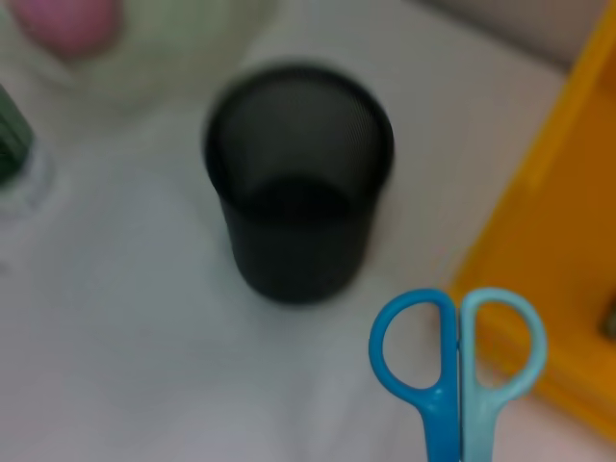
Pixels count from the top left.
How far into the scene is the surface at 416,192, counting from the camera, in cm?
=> 36.1 centimeters
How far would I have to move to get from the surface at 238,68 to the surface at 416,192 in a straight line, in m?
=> 0.145 meters
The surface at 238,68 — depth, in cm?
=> 39.1 centimeters
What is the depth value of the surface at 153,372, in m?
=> 0.312 meters
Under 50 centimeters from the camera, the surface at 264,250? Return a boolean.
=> true
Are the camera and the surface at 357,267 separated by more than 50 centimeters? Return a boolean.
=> false
